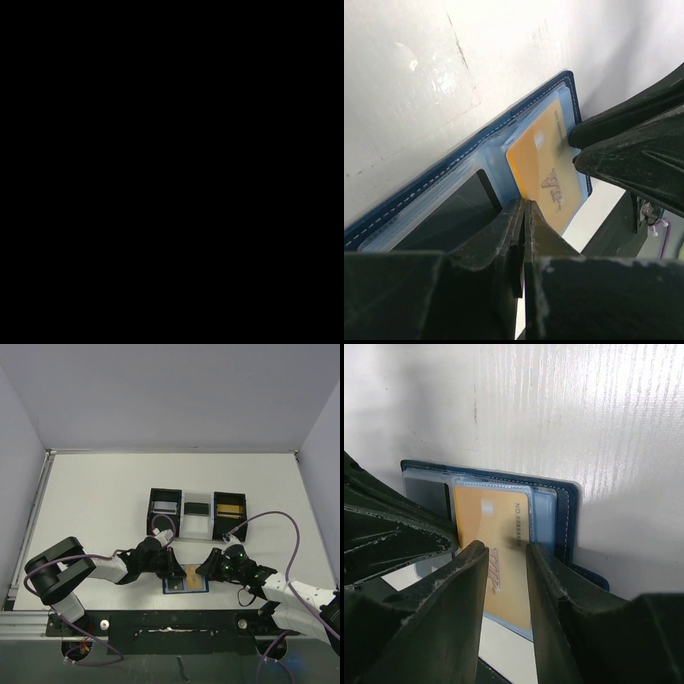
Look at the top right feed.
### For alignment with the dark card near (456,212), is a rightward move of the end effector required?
Nope.

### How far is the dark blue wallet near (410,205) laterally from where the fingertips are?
45 mm left.

